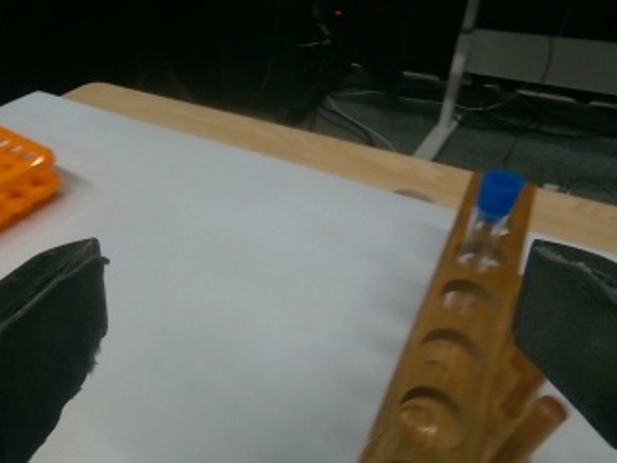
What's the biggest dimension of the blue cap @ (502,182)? Looks like 0.8 inches.
